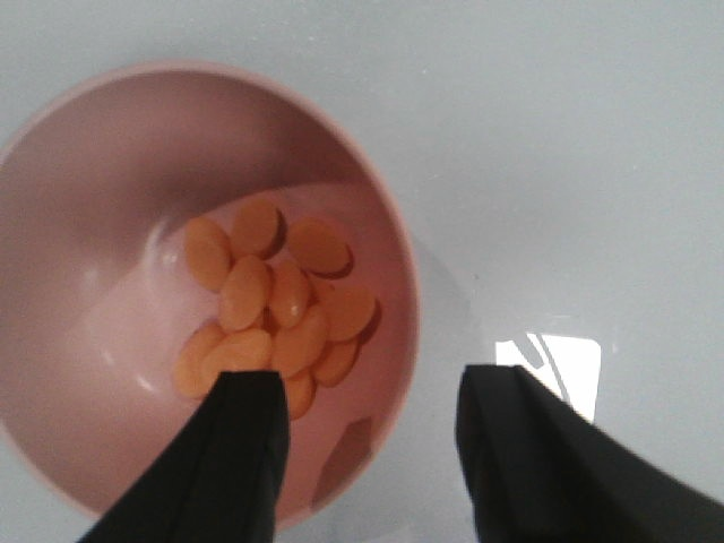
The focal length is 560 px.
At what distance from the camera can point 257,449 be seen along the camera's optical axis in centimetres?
8.4

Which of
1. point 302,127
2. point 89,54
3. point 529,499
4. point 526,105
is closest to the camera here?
point 529,499

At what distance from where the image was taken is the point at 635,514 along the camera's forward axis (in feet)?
0.235

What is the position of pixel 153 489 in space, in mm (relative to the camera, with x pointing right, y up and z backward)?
(-28, -31, -76)

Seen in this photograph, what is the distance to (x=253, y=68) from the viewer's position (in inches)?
8.18

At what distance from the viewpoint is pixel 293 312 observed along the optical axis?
19.8 cm

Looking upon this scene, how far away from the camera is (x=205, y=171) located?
0.198 m

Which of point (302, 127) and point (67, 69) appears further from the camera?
point (67, 69)

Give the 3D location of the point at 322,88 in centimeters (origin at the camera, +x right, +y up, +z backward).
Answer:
(-1.3, 6.2, -20.5)

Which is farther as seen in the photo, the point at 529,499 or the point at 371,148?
the point at 371,148

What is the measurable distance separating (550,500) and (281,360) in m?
0.126

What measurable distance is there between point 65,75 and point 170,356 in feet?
0.385

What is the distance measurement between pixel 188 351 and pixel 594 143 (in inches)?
6.38

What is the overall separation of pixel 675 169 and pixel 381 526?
0.551 feet

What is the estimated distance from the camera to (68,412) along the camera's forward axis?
0.620 ft

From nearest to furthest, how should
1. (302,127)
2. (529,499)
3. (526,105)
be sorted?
(529,499), (302,127), (526,105)

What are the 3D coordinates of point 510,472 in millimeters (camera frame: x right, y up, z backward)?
(24, -34, -89)

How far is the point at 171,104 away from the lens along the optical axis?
16.9 centimetres

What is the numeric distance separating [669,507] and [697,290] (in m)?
0.144

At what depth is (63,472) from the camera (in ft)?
0.577

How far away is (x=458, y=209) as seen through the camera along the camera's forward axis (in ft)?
0.661

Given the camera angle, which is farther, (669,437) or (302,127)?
(669,437)

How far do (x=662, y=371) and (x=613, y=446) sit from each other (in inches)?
5.05
